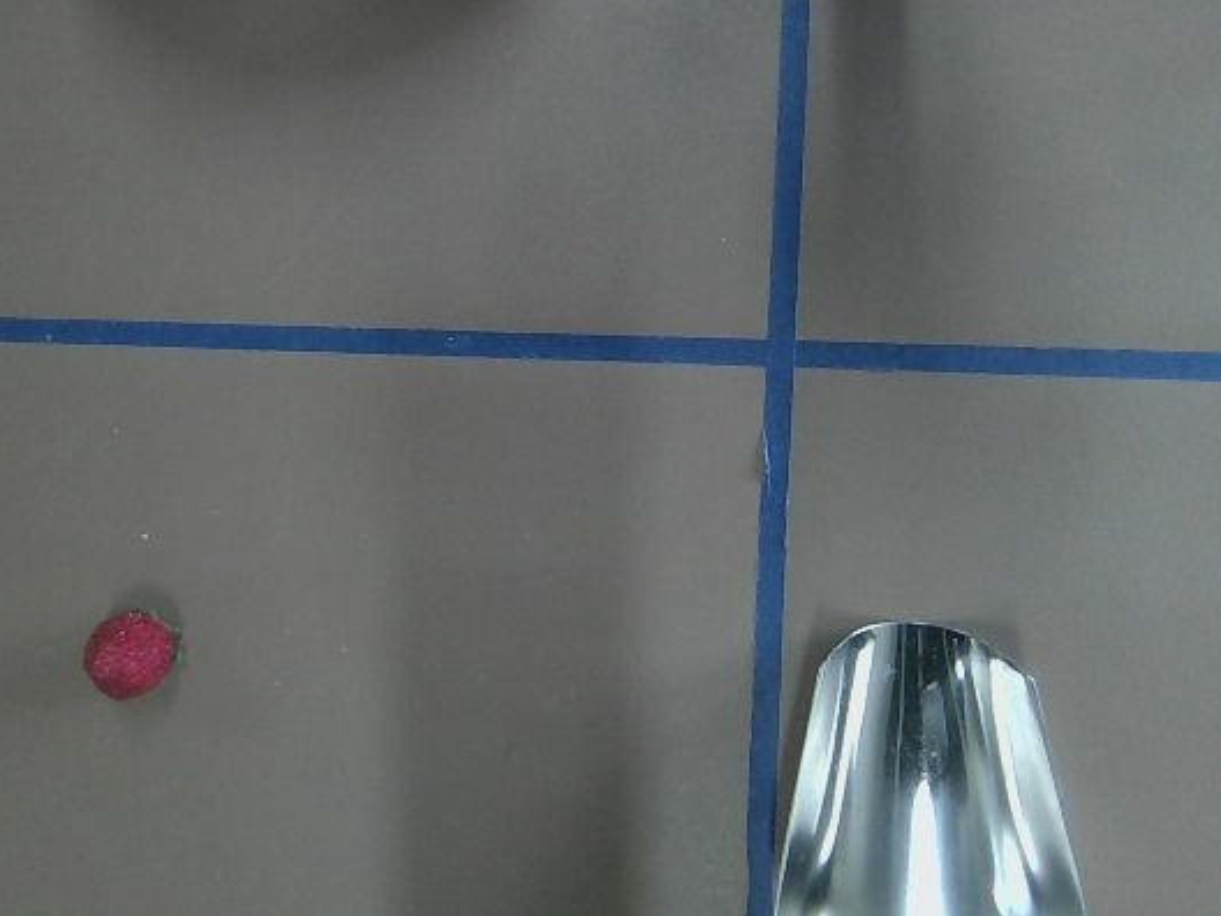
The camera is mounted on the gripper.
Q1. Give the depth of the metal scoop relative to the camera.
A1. 34.9cm

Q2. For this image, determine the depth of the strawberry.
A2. 38.8cm

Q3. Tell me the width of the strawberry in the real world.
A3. 2.9cm

